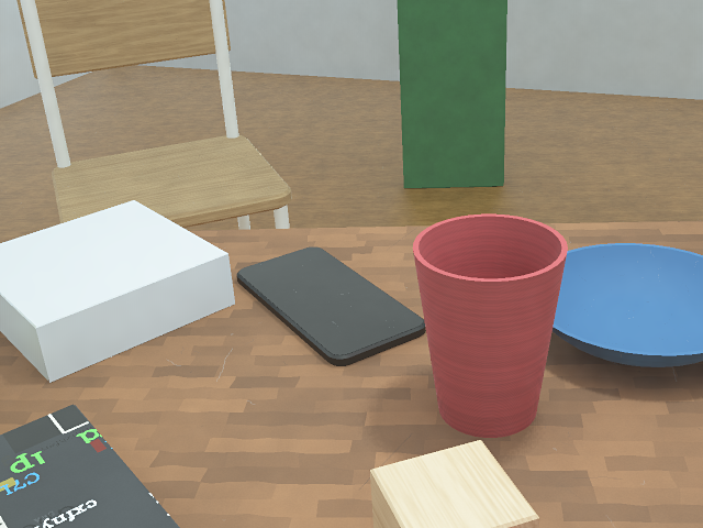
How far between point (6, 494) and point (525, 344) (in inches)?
10.45

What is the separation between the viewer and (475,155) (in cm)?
280.8

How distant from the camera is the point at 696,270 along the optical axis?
585mm

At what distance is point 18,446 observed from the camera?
1.488 ft

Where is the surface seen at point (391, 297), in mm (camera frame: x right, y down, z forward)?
(28, 23, 606)

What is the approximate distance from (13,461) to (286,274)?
255mm

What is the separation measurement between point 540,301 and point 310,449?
0.490 ft

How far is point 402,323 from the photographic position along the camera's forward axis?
573 millimetres

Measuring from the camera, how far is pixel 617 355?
49.7cm

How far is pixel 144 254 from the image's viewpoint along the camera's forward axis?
2.014 feet

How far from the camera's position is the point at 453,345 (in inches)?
17.77

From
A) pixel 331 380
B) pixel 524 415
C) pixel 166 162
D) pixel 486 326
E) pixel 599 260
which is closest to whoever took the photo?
pixel 486 326

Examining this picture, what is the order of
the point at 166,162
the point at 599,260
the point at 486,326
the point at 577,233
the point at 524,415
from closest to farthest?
the point at 486,326 → the point at 524,415 → the point at 599,260 → the point at 577,233 → the point at 166,162

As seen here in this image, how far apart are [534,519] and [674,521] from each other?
105 millimetres

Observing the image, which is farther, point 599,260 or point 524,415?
point 599,260

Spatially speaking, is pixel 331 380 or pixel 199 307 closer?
pixel 331 380

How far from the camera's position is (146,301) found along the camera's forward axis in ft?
1.90

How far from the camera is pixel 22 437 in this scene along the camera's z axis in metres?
0.46

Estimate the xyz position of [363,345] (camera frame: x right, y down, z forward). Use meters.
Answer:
(0.007, 0.052, 0.553)

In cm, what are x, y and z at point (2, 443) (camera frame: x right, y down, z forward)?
(-18.2, 9.4, 45.6)

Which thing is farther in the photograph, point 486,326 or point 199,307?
point 199,307

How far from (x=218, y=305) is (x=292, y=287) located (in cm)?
5.4

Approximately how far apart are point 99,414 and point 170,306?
98 millimetres
